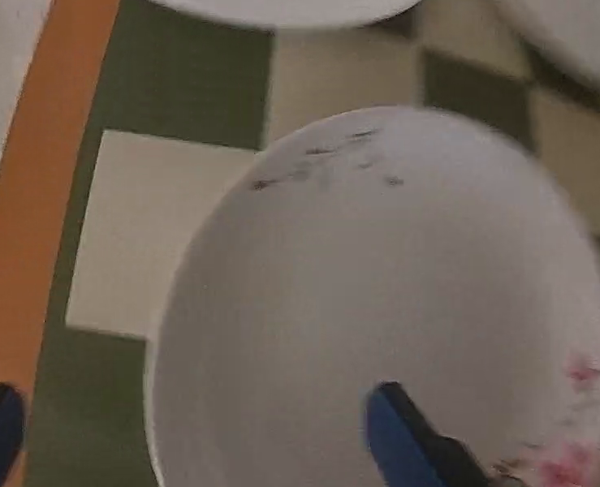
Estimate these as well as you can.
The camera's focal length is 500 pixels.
Input: For this image, determine the depth of the spot at pixel 571,225. Tell me briefly.
Output: Roughly 0.21 meters.
Input: If I'm looking through this camera, how far away is the pink-flowered plate near 385,349? Tell me briefly.
Output: Looks like 0.20 meters.
Input: how far apart the pink-flowered plate near 385,349 and the spot at pixel 258,462
Answer in a sentence.
Output: It's about 0.07 meters.
